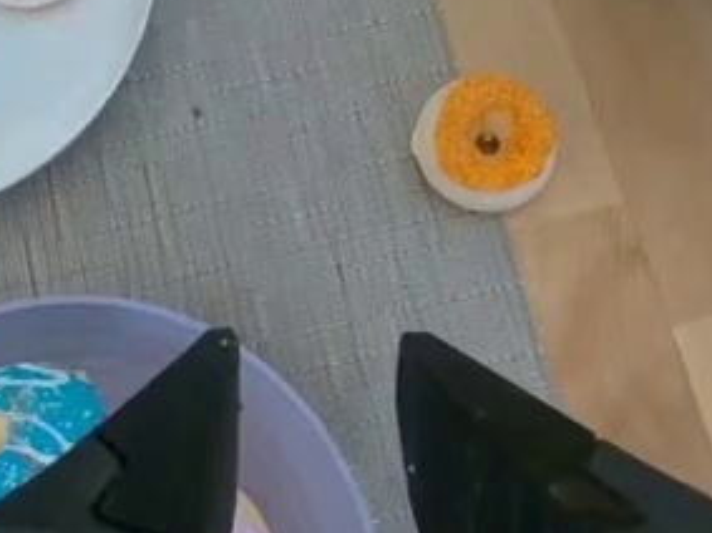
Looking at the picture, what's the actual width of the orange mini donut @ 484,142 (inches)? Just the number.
2.0

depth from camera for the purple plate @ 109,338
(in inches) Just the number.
11.2

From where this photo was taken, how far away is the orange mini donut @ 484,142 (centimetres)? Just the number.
29.4

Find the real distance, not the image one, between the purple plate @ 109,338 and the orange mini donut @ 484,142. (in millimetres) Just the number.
151

